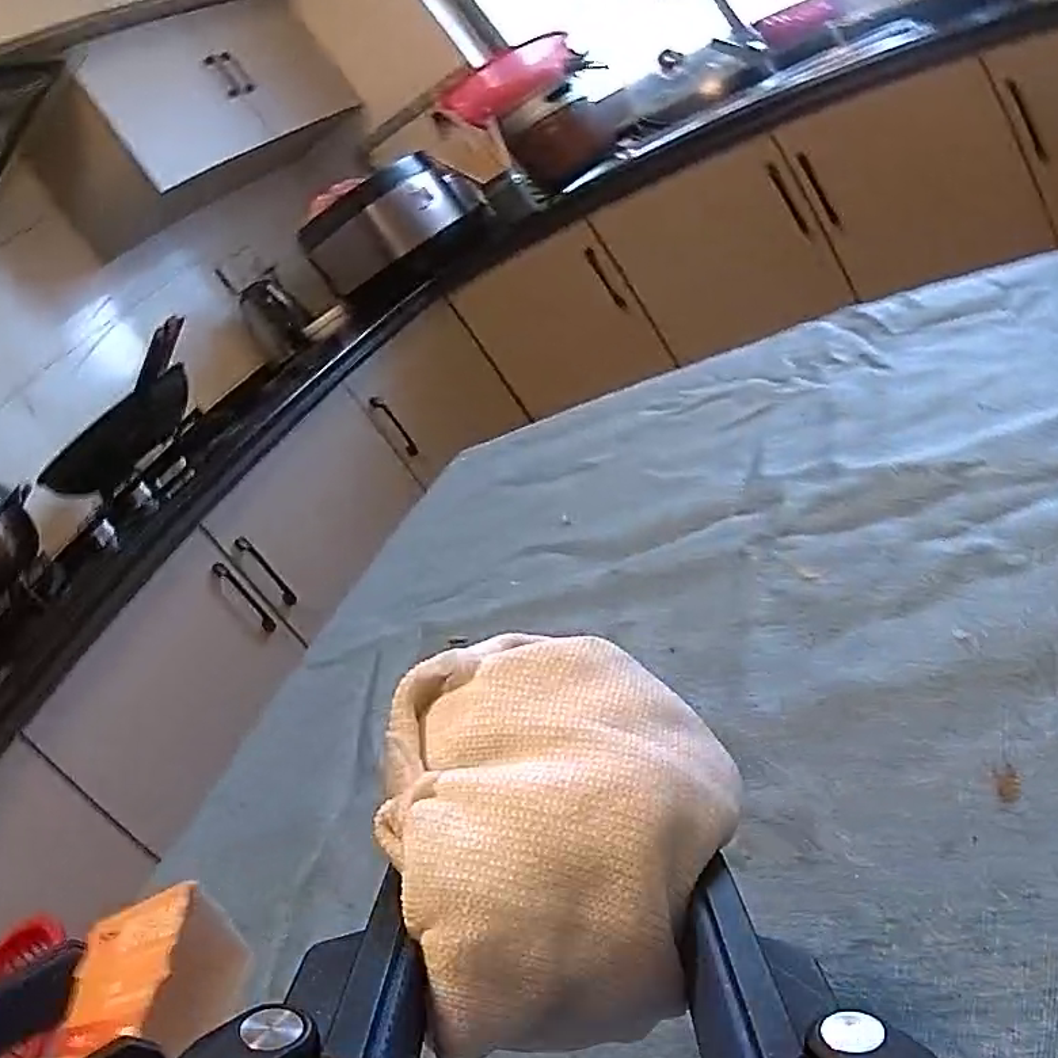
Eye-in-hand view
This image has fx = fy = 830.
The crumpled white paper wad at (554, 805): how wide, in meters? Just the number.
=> 0.049
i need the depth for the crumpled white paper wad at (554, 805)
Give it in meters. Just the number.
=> 0.102
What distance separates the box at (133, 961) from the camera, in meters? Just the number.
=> 0.165
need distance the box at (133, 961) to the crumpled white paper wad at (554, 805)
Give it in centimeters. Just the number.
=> 12.7
